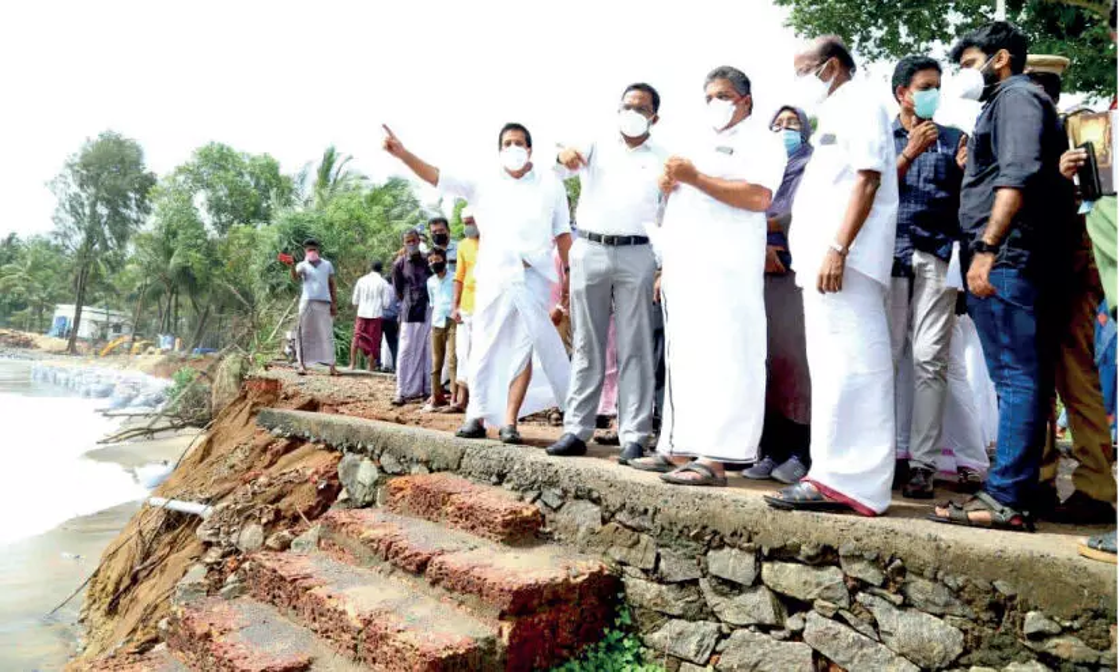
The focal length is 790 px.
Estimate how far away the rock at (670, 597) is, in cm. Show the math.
Edge pixels: (625, 592), (705, 604)
True span ≈ 33.0 cm
Span in pixels = √((705 − 625)² + (604 − 592)²) = 81 px
Depth = focal length × true span ÷ span in pixels = 790 × 33.0 ÷ 81 = 321.9 cm
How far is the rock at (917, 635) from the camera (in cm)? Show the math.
Edge pixels: (857, 599), (964, 644)
True span ≈ 36.7 cm
Span in pixels = √((964 − 857)² + (644 − 599)²) = 116 px
Depth = focal length × true span ÷ span in pixels = 790 × 36.7 ÷ 116 = 249.9 cm
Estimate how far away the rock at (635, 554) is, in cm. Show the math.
Edge pixels: (607, 551), (657, 551)
True span ≈ 21.0 cm
Span in pixels = 657 − 607 = 50 px
Depth = focal length × true span ÷ span in pixels = 790 × 21.0 ÷ 50 = 331.8 cm
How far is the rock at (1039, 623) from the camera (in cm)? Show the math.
Edge pixels: (1022, 627), (1061, 627)
True span ≈ 11.2 cm
Span in pixels = 1061 − 1022 = 39 px
Depth = focal length × true span ÷ span in pixels = 790 × 11.2 ÷ 39 = 226.9 cm
